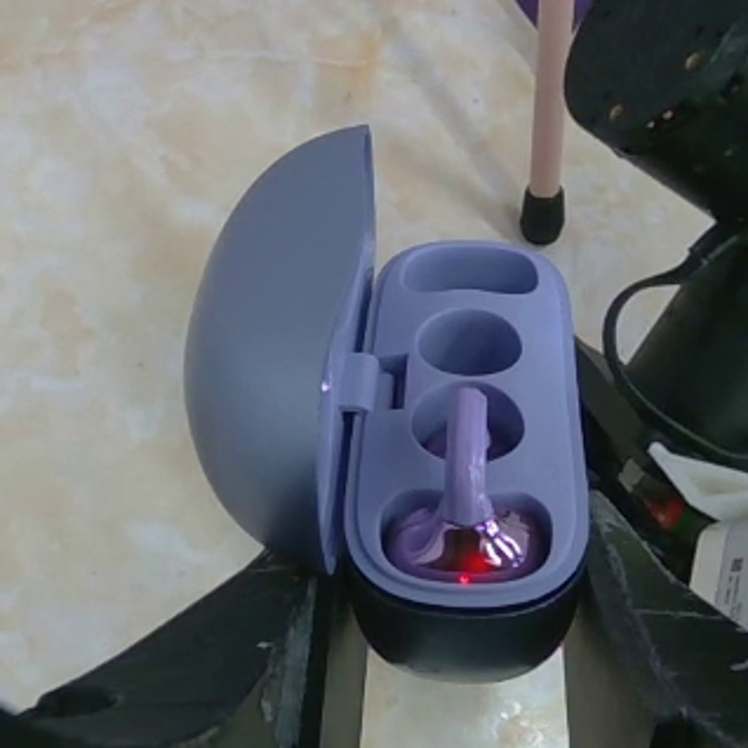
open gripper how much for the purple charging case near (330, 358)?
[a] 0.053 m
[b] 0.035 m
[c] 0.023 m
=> [a]
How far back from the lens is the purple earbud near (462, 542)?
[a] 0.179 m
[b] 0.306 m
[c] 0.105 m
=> [c]
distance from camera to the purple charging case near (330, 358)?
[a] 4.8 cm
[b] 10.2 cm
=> [b]
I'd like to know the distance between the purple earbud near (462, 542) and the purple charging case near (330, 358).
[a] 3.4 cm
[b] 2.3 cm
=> [b]
